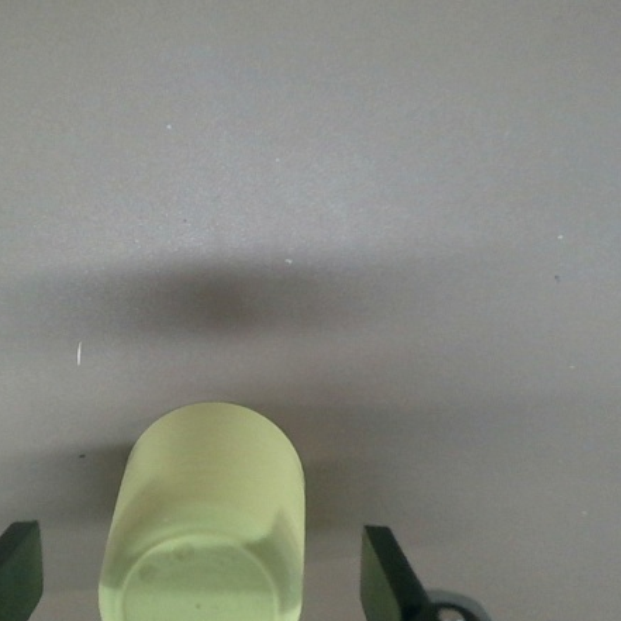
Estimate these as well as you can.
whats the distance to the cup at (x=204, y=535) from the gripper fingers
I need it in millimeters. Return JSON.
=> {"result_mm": 21}
